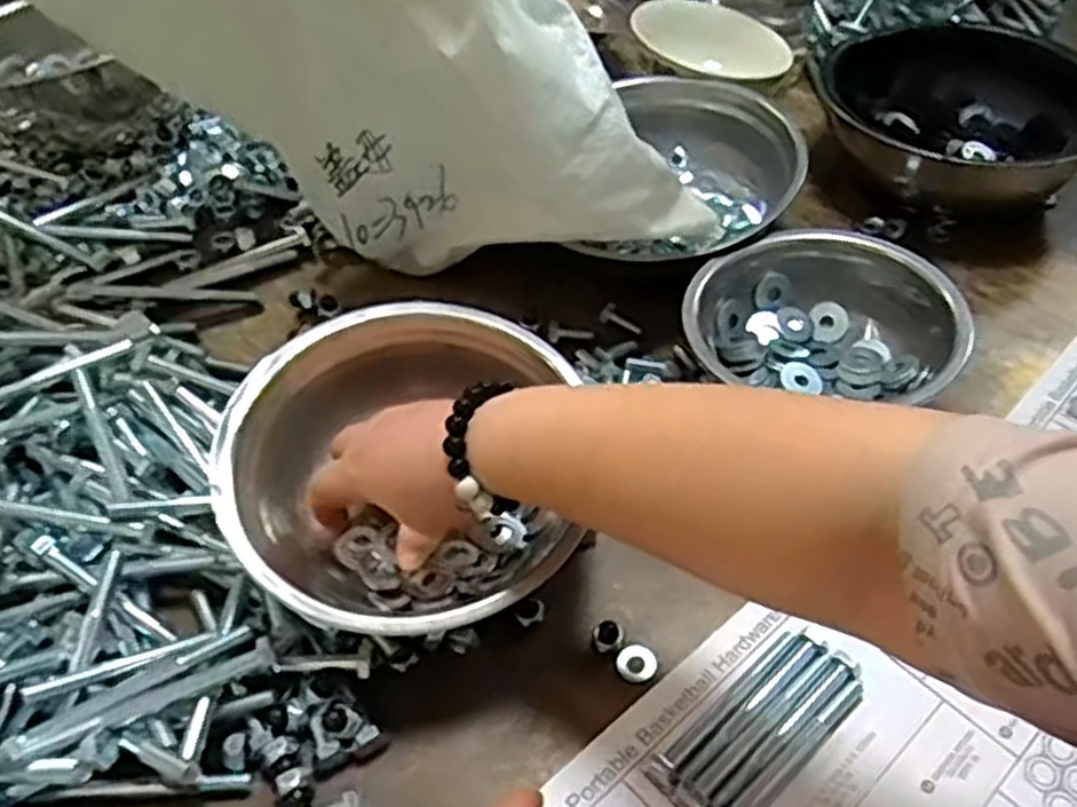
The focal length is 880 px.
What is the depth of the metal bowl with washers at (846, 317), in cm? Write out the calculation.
Opposite edges: (682, 296), (975, 332)
Physical size ≈ 19.4 cm
Size in pixels = √((975 - 682)² + (332 - 296)²) = 295 px
Distance from the camera = focal length × physical size / size in pixels = 880 × 19.4 / 295 = 57.9 cm
